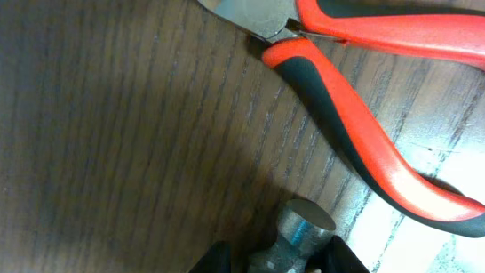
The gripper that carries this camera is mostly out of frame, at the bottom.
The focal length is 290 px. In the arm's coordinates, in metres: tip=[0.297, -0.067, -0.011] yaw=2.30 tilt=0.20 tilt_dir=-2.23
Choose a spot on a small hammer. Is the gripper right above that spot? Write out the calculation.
Small hammer: at (298, 230)
Spot straight below the gripper: (260, 264)
Offset right in the picture ≈ 0.011 m
Offset up in the picture ≈ 0.018 m
Picture right, in the arm's axes = (cos(yaw), sin(yaw)) = (cos(2.30), sin(2.30)) = (-0.666, 0.746)
Picture up, in the arm's axes = (-sin(yaw), cos(yaw)) = (-0.746, -0.666)
Move = offset right × picture right + offset up × picture up = 0.011 × (-0.666, 0.746) + 0.018 × (-0.746, -0.666) = (-0.021, -0.004) m
Goal = tip + move = (0.297, -0.067) + (-0.021, -0.004) = (0.276, -0.071) m
Length of the move = √((-0.021)² + (-0.004)²) = 0.021 m
Lined up (within 0.02 m)? 0.021 ≥ 0.02, so no
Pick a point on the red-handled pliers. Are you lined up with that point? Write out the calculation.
Red-handled pliers: at (361, 125)
Spot straight below the gripper: (260, 264)
Offset right in the picture ≈ 0.026 m
Offset up in the picture ≈ 0.048 m
Picture right, in the arm's axes = (cos(yaw), sin(yaw)) = (cos(2.30), sin(2.30)) = (-0.666, 0.746)
Picture up, in the arm's axes = (-sin(yaw), cos(yaw)) = (-0.746, -0.666)
Move = offset right × picture right + offset up × picture up = 0.026 × (-0.666, 0.746) + 0.048 × (-0.746, -0.666) = (-0.053, -0.013) m
Goal = tip + move = (0.297, -0.067) + (-0.053, -0.013) = (0.244, -0.080) m
Length of the move = √((-0.053)² + (-0.013)²) = 0.055 m
Lined up (within 0.02 m)? 0.055 ≥ 0.02, so no
